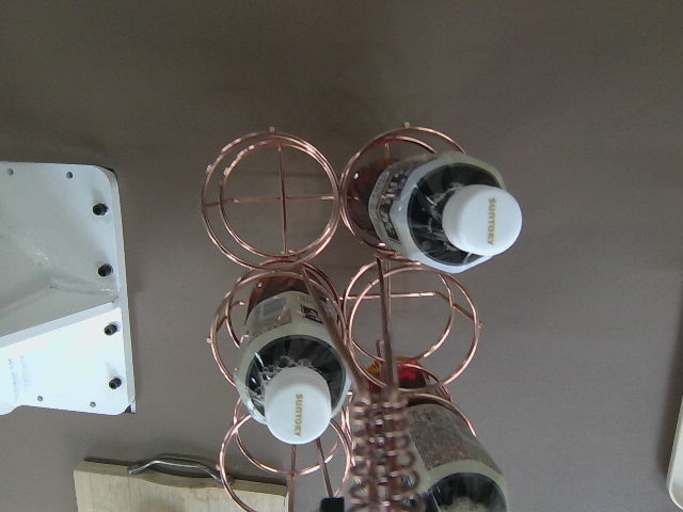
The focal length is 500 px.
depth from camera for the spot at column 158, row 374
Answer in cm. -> 51.8cm.
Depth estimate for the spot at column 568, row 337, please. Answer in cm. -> 46.0cm.
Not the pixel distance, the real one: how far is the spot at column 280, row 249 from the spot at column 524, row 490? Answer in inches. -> 13.8in.
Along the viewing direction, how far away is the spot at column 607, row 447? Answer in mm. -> 484mm.
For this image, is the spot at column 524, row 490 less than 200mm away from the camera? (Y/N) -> N.
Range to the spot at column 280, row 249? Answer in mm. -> 467mm.
